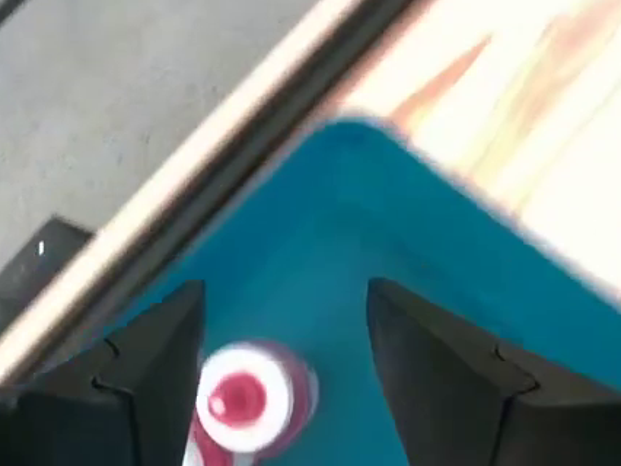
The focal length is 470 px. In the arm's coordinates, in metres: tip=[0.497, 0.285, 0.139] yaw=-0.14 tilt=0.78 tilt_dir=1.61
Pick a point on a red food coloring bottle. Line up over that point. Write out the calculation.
Red food coloring bottle: at (244, 396)
Spot straight below the gripper: (318, 366)
Offset right in the image ≈ -0.015 m
Offset up in the image ≈ -0.019 m
Image right, in the arm's axes = (cos(yaw), sin(yaw)) = (cos(-0.14), sin(-0.14)) = (0.990, -0.140)
Image up, in the arm's axes = (-sin(yaw), cos(yaw)) = (0.140, 0.990)
Move = offset right × image right + offset up × image up = -0.015 × (0.990, -0.140) + (-0.019) × (0.140, 0.990) = (-0.018, -0.017) m
Target = tip + move = (0.497, 0.285) + (-0.018, -0.017) = (0.479, 0.268) m
Distance to move = √((-0.018)² + (-0.017)²) = 0.025 m
Already lined up (within 0.02 m)? 0.025 ≥ 0.02, so no
